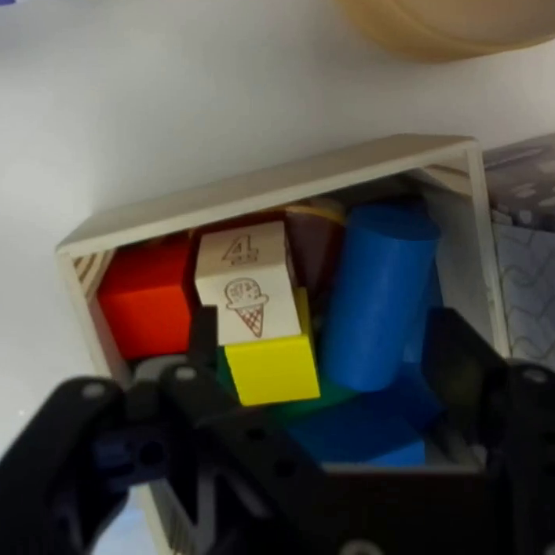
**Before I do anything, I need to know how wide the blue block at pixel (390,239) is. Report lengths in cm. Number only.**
2.8

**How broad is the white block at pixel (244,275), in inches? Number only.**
1.2

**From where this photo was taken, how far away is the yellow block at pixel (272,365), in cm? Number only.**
19.5

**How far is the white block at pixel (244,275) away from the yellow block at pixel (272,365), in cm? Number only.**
3.5

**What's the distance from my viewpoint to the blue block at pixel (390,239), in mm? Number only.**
183

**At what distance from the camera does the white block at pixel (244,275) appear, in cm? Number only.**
18.1

